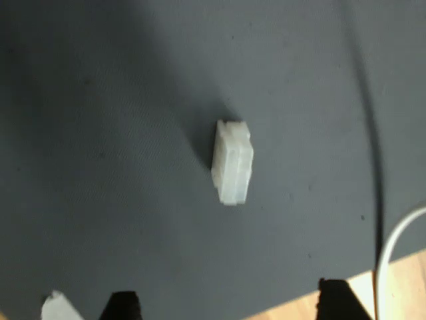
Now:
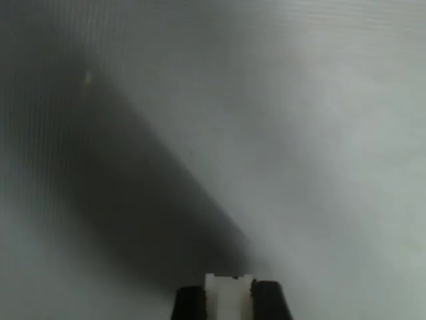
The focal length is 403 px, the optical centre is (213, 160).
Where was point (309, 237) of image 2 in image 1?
[286, 124]
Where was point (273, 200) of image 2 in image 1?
[271, 92]
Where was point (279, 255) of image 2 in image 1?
[265, 134]
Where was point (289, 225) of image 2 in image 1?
[276, 112]
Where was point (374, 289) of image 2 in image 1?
[317, 170]
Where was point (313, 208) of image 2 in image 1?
[293, 103]
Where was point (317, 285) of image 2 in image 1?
[283, 162]
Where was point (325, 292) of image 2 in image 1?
[287, 168]
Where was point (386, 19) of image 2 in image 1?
out of view
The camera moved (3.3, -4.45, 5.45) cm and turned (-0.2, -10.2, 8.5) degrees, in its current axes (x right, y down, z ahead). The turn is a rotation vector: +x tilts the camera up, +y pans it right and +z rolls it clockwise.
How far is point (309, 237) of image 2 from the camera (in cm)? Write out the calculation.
In image 1: (286, 124)
Lens distortion: small
Corrected for the turn = (286, 124) rotated by (0.2, 10.2, -8.5) degrees = (356, 104)
Parallax in y = 104 - 237 = -133 px
Pixels from centre = 104 - 160 = -56 px
Depth = (focal length · move down - pixels from centre · move ahead) / parallax = (403 · (-4.45) - (-56) · 5.45) / (-133) = (-1793.35 - (-305.2)) / (-133) = -1488.15 / (-133) = 11.2 cm
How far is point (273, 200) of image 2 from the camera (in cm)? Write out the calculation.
In image 1: (271, 92)
Lens distortion: small
Corrected for the turn = (271, 92) rotated by (0.2, 10.2, -8.5) degrees = (335, 74)
Parallax in y = 74 - 200 = -126 px
Pixels from centre = 74 - 160 = -86 px
Depth = (focal length · move down - pixels from centre · move ahead) / parallax = (403 · (-4.45) - (-86) · 5.45) / (-126) = (-1793.35 - (-468.7)) / (-126) = -1324.65 / (-126) = 10.5 cm
